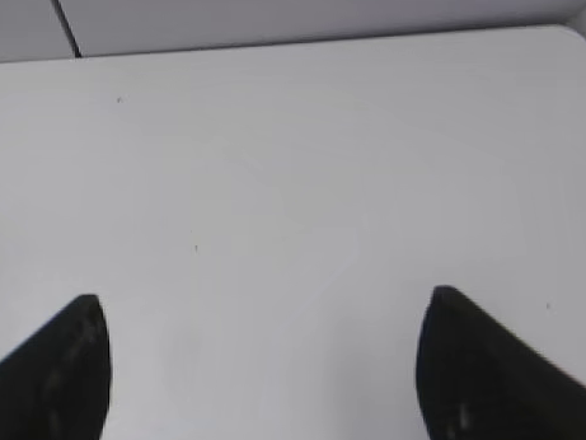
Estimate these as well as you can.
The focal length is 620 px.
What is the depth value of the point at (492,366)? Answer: 93 mm.
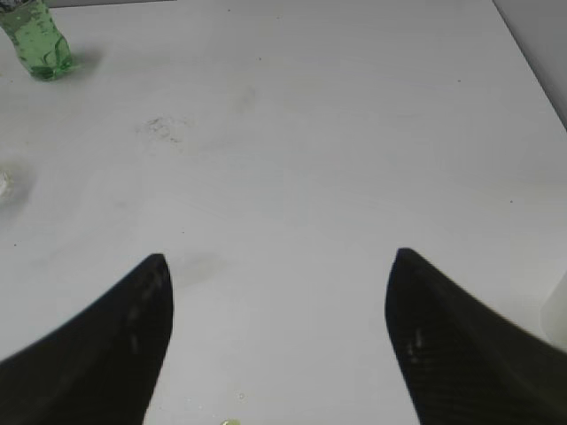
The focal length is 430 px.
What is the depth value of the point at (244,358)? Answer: 328 mm.
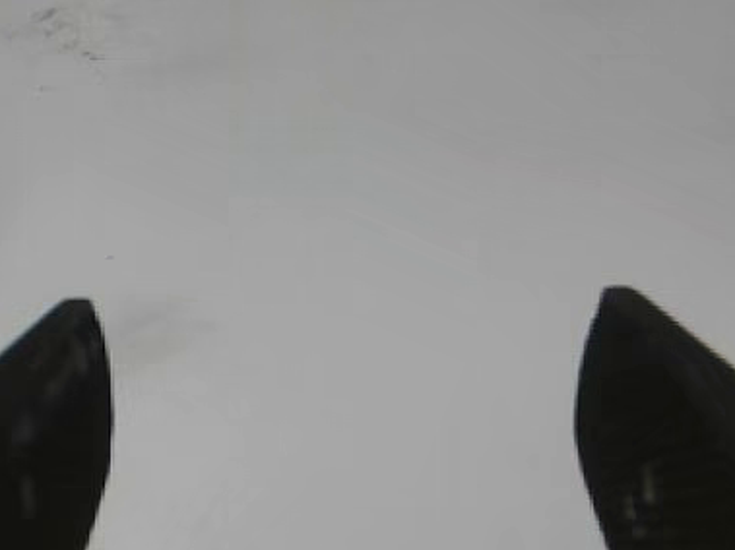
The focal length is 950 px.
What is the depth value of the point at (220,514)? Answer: 342 mm.
